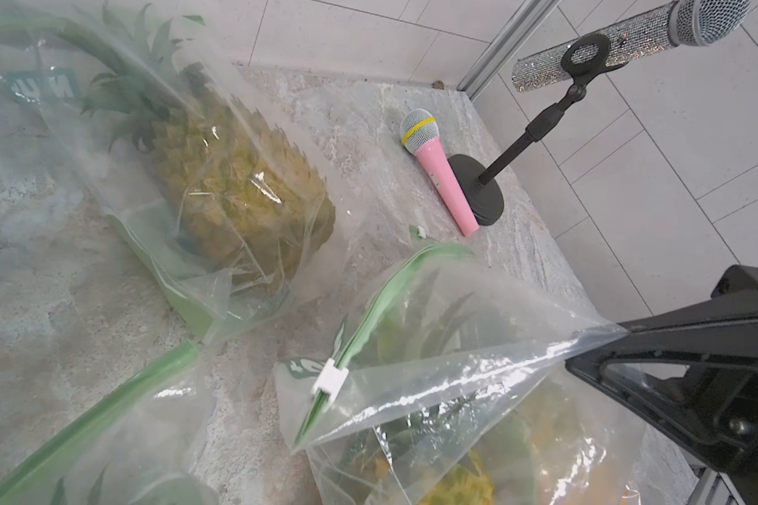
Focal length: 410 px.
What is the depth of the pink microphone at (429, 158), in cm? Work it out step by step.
Actual size ≈ 15.8 cm
Edge pixels: (410, 112), (458, 227)
Size in the image = √((458 - 410)² + (227 - 112)²) = 125 px
Depth = focal length · actual size / size in the image = 410 · 15.8 / 125 = 51.8 cm
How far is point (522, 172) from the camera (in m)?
0.74
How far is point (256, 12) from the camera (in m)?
0.47
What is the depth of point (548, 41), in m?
0.67
